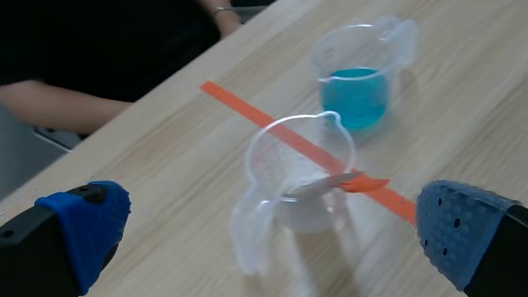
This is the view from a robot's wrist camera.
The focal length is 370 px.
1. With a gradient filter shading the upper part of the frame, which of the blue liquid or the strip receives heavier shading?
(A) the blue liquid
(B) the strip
(A)
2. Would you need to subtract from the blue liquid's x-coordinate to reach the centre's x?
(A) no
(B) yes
(B)
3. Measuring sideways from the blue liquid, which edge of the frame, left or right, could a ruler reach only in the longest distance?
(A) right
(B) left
(B)
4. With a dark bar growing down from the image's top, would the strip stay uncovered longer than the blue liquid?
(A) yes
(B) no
(A)
